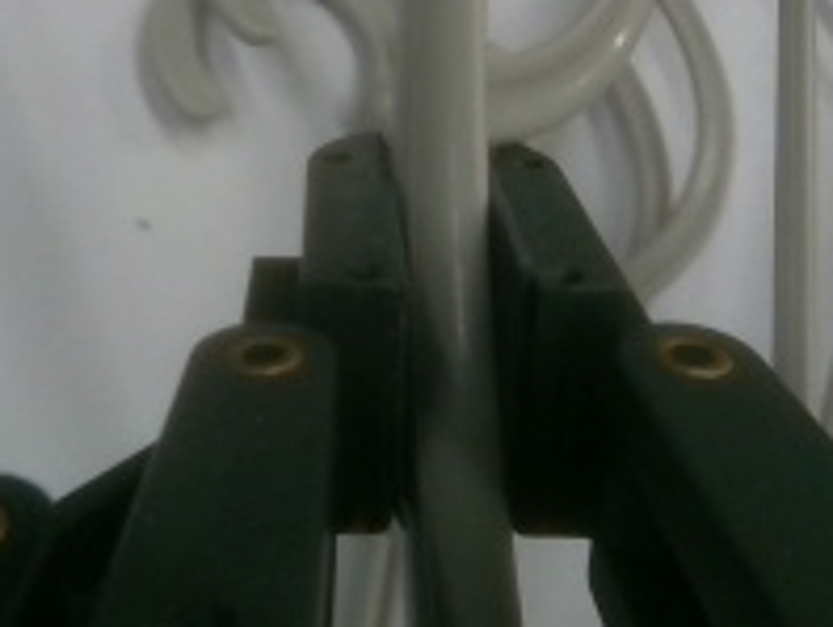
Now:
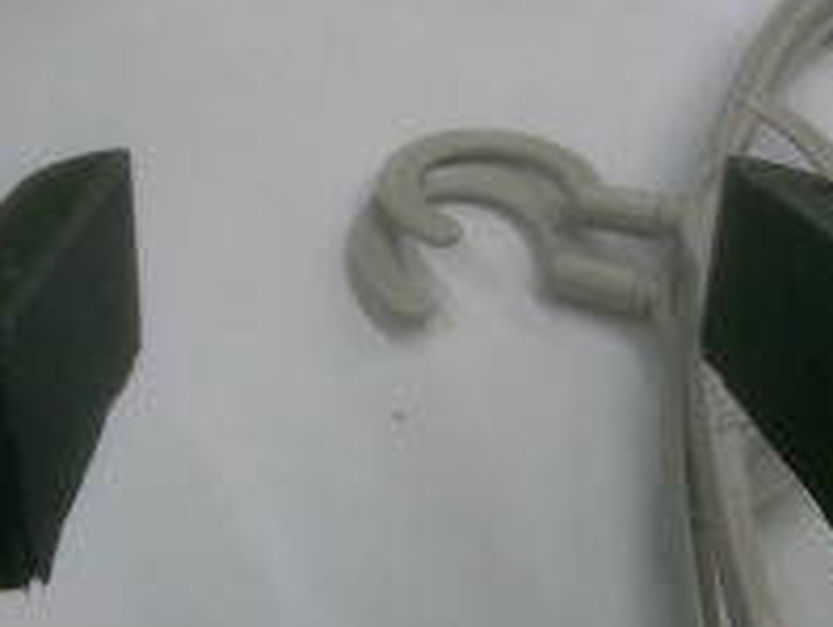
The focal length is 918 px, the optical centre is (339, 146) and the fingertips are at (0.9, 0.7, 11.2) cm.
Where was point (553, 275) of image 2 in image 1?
[370, 106]
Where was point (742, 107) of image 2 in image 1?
out of view
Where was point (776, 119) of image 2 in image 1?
[671, 6]
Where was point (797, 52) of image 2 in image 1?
out of view
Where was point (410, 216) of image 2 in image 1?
[226, 0]
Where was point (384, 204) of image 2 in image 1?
out of view
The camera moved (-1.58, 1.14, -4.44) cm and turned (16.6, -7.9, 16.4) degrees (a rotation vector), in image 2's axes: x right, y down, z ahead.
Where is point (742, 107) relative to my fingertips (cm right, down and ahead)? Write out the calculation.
Match in image 1: out of view, so can't triangulate
Estimated depth ≈ 28.9 cm
Right of the camera = (x − centre x) × depth / focal length = (742 − 339) × 28.9 / 918 = 12.7 cm
Down from the camera = (y − centre y) × depth / focal length = (107 − 146) × 28.9 / 918 = -1.2 cm
From the fingertips = (right, down, depth) − fingertips = (12.7, -1.2, 28.9) − (0.9, 0.7, 11.2) = (11.8, -1.9, 17.7) cm
Is that point where the fingertips would close? no
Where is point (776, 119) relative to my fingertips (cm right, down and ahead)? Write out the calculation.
Match in image 1: (671, 6)
Lens distortion: small
Without the rotation = (671, 6) rotated by (-16.6, 7.9, -16.4) degrees = (796, 159)
Disparity in y = 159 − 119 = 40 px
Pixels from centre = 159 − 146 = 13 px
Depth = (focal length × move down − pixels from centre × move ahead) / disparity = (918 × 1.14 − 13 × (-4.44)) / 40 = (1046.52 − (-57.72)) / 40 = 1104.24 / 40 = 27.6 cm
Right of the camera = (x − centre x) × depth / focal length = (776 − 339) × 27.6 / 918 = 13.1 cm
Down from the camera = (y − centre y) × depth / focal length = (119 − 146) × 27.6 / 918 = -0.8 cm
From the fingertips = (right, down, depth) − fingertips = (13.1, -0.8, 27.6) − (0.9, 0.7, 11.2) = (12.2, -1.5, 16.4) cm
Is that point where the fingertips would close? no
